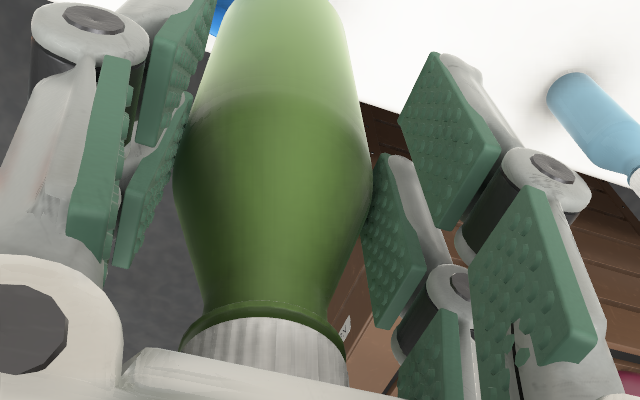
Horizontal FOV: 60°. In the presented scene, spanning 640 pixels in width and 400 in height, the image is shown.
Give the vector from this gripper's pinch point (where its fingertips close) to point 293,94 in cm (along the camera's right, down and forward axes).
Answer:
(-0.1, -1.1, 0.3)

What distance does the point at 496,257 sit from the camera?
3.52 inches

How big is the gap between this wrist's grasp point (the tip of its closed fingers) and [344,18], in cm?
37.2

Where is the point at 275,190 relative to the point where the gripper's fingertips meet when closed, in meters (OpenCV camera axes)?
(-0.004, 0.012, -0.016)

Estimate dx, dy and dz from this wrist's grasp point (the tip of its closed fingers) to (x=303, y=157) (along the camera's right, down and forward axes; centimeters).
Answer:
(0.2, 0.5, -0.9)

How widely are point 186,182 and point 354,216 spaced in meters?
0.04

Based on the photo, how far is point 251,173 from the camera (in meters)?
0.12

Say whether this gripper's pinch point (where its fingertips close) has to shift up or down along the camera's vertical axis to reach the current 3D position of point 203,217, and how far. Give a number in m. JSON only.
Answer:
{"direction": "down", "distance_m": 0.018}

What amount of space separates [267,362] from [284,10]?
0.13m

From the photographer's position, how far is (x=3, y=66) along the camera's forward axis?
1.30m

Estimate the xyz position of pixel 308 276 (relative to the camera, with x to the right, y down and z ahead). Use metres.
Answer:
(-0.002, 0.014, 0.105)

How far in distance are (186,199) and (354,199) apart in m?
0.04

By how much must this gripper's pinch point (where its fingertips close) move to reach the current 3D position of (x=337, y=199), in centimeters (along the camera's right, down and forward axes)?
(0.9, 1.4, -0.8)

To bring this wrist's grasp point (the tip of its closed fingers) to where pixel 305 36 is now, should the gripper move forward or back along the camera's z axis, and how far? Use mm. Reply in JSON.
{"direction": "forward", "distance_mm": 38}

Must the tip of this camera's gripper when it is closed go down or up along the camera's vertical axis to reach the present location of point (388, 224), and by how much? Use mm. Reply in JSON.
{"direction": "down", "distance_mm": 20}

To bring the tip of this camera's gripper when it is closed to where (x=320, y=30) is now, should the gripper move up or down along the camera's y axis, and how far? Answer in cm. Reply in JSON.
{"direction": "up", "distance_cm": 4.0}

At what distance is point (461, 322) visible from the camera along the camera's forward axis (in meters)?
0.10

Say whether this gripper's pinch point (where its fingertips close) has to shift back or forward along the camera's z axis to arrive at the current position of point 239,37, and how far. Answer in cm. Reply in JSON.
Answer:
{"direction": "forward", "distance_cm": 3.9}

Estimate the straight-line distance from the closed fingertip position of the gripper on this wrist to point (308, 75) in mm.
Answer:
23

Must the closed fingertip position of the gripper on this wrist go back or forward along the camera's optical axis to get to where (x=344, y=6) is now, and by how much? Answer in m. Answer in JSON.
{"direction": "forward", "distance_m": 0.338}
